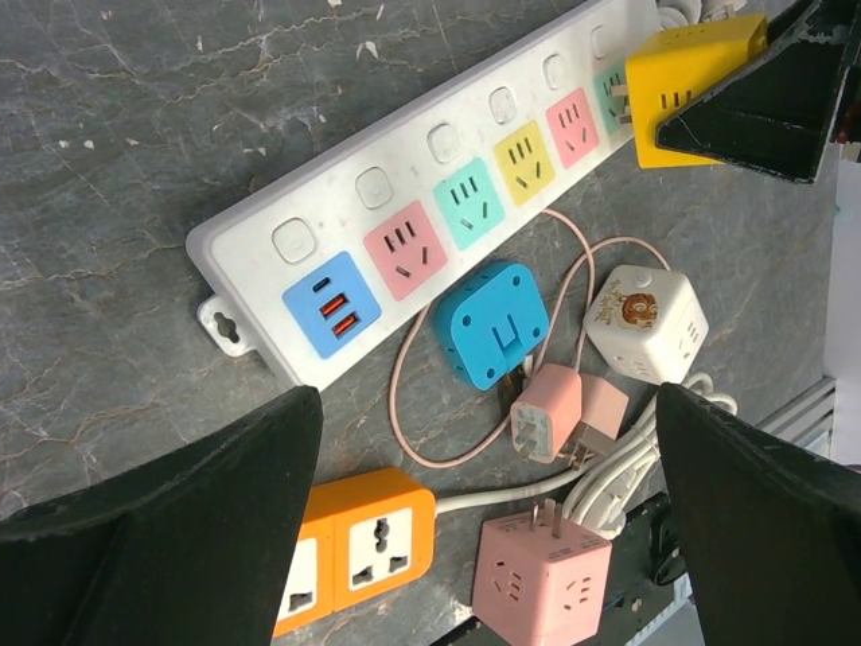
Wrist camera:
### If I rotate the picture 270 degrees clockwise, is the gripper below or above the yellow cube adapter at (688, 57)?
[A] above
[B] below
B

### If you pan a magnifier upward starting at the photo's bottom edge, which of the white power strip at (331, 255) or the yellow cube adapter does it pass over first?
[A] the yellow cube adapter
[B] the white power strip
B

### From the camera's view, does putting your hand on the left side of the yellow cube adapter and pushing move the yellow cube adapter toward the white power strip?
[A] no
[B] yes
A

### If the camera image were mistakenly flipped horizontally, would the white power strip appear to the right or left of the gripper?
[A] left
[B] right
B

### To drag a selection box from the center of the white power strip to the center of the yellow cube adapter in top-origin pixel coordinates, would the y displacement be negative or positive?
[A] negative
[B] positive
A

